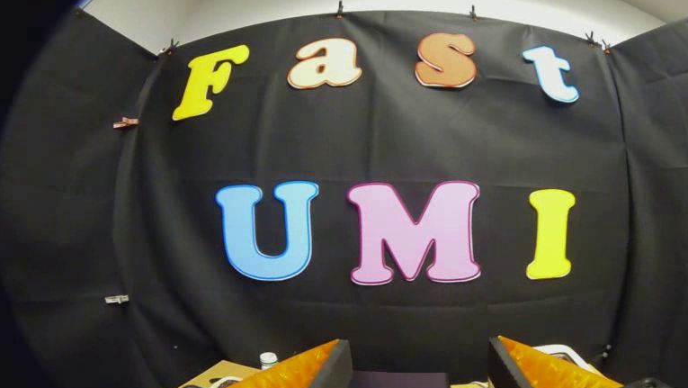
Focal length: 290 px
Distance of point (339, 297) from the lens? Answer: Roughly 76.7 cm from the viewpoint.
Please report the distance between the lens and point (635, 200). Answer: Depth: 63.3 cm.
Find the depth of point (665, 307). Answer: 43.3 cm.
the depth at point (344, 329)? Answer: Maybe 75.2 cm.
Tell me the distance from the viewpoint to point (636, 53). Answer: The depth is 60.6 cm.
please estimate depth for point (239, 178) Answer: The camera is 86.1 cm from point (239, 178).
